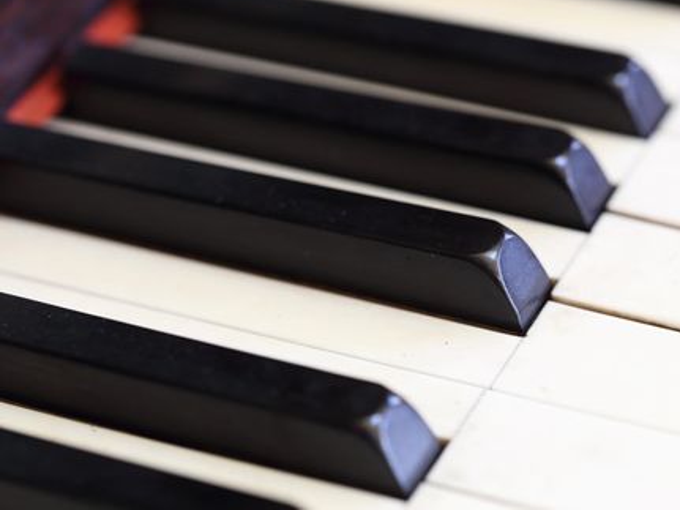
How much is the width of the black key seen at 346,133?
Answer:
11 millimeters
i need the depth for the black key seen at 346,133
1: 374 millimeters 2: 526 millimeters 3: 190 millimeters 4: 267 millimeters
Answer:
1
